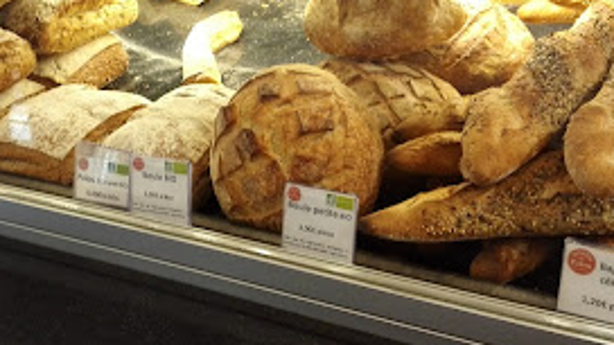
Query: Who's closer to the camera, the oval crusty loaf at [382, 5] or the price tag holder at [608, 285]?
Result: The price tag holder
Query: How far away does the long baguette at [547, 89] sit from the point where this was shot?
Result: 4.2 ft
Query: How distant is the long baguette at [547, 89] from the oval crusty loaf at [382, 5]?
Result: 0.8 ft
